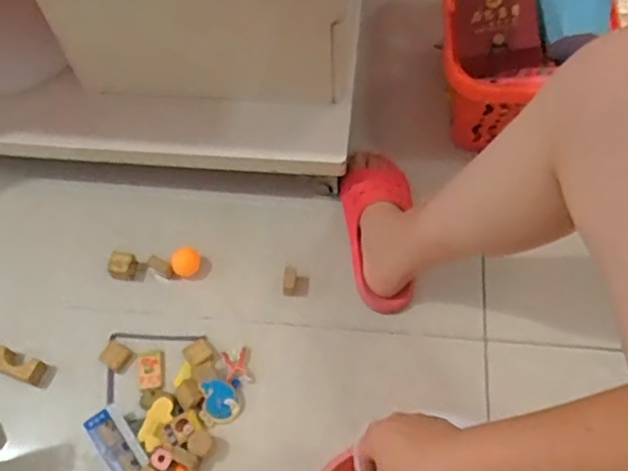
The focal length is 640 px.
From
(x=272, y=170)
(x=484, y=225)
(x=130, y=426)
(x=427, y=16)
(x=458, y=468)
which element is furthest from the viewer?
(x=427, y=16)

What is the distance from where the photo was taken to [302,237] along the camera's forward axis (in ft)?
3.09

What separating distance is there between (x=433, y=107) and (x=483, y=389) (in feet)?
1.99

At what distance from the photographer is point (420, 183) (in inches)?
39.28

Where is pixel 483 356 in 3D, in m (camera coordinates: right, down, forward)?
(0.228, 0.162, 0.857)

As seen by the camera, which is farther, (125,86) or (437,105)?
(437,105)

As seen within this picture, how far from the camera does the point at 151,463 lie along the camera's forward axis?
77.6 cm

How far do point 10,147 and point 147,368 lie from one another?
0.39m

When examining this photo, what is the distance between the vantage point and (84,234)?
96.2 centimetres

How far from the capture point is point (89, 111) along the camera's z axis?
930mm

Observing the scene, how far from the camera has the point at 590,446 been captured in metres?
0.41

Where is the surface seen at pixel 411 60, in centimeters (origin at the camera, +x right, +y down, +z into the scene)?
(18.3, -33.0, 119.6)

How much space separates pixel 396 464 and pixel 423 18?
0.88 m

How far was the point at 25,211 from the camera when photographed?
3.216 ft

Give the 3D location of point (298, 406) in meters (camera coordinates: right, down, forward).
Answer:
(-0.020, 0.223, 0.833)

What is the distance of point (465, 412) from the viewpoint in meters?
0.84

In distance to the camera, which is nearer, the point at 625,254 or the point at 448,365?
the point at 625,254

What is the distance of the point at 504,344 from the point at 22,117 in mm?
753

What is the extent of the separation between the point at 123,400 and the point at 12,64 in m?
0.52

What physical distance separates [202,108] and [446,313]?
1.511ft

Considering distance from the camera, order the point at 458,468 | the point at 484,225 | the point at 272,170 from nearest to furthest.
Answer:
the point at 458,468 → the point at 484,225 → the point at 272,170

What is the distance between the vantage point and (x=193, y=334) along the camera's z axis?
866mm

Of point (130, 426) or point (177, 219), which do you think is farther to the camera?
point (177, 219)
